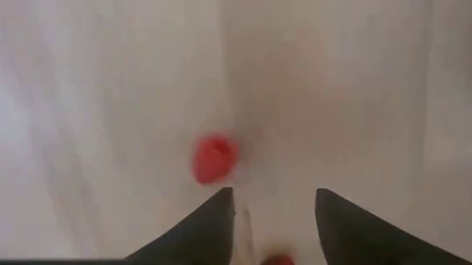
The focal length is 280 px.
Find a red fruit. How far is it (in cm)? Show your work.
Position in the image: (214, 161)
Opposite edges: (207, 183), (222, 135)
Span in pixels = √((222 − 207)² + (183 − 135)²) = 50 px
Physical span ≈ 2.7 cm
Distance = focal length × physical span ÷ span in pixels = 280 × 2.7 ÷ 50 = 15.1 cm
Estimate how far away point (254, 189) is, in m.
0.160
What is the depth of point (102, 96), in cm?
15.3
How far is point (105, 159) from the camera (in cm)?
16.3
